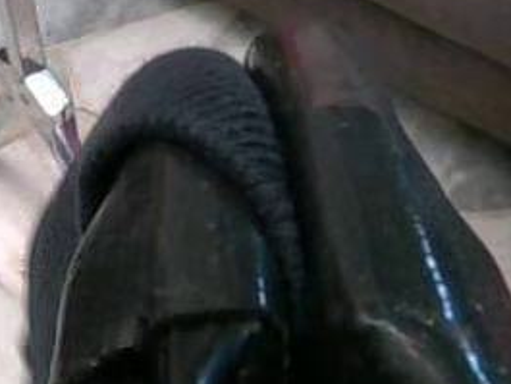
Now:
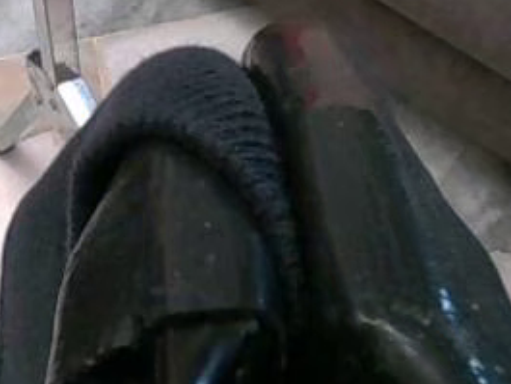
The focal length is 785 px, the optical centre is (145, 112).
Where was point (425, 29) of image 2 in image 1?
[374, 2]
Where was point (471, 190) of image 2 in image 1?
[436, 156]
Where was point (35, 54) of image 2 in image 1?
[0, 51]
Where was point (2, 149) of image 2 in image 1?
out of view
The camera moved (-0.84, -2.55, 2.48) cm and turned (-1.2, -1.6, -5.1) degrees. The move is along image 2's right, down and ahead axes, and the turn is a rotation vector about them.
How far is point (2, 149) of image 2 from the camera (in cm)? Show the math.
Match in image 1: out of view, so can't triangulate
Estimated depth ≈ 90.6 cm
